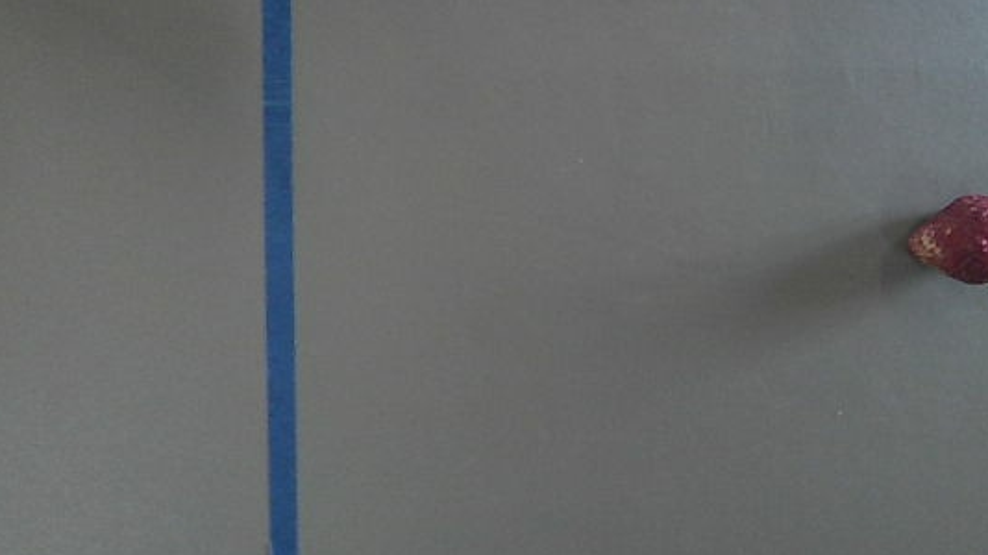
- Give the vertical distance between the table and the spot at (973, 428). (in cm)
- It's 0.0 cm up.
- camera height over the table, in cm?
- The camera is at 30.7 cm.
